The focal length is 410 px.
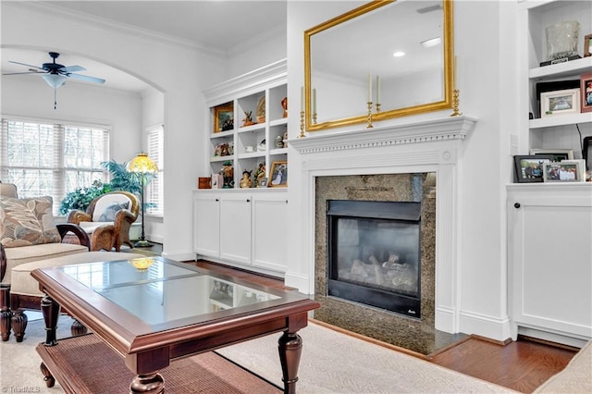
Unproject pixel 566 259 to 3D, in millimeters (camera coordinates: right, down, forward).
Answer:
(1529, 353, 2340)

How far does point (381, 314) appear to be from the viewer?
10.1 ft

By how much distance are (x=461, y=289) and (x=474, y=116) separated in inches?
44.2

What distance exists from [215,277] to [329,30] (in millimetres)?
2468

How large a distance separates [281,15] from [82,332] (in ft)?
12.4

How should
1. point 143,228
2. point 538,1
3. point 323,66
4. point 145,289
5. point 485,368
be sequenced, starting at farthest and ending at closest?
1. point 143,228
2. point 323,66
3. point 538,1
4. point 485,368
5. point 145,289

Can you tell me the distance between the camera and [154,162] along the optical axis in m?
7.51

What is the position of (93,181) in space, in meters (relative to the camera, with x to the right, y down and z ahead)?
(-3.64, -0.28, 7.46)

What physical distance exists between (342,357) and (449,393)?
613mm

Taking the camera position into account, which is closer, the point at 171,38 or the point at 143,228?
the point at 171,38

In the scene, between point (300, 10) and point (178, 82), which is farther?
point (178, 82)

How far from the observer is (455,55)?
274 cm

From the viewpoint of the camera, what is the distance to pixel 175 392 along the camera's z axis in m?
1.58

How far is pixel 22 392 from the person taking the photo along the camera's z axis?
184 centimetres

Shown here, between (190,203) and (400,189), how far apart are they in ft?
11.1

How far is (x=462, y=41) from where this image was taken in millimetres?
2719

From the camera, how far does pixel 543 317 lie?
7.95ft

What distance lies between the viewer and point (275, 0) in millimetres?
4320

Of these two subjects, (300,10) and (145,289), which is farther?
(300,10)

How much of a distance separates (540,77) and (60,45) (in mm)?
4678

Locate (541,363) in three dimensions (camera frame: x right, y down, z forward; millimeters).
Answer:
(1296, 881, 2186)

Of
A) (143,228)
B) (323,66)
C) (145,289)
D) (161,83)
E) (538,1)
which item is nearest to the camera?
(145,289)

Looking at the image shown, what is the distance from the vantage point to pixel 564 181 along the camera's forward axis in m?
2.43
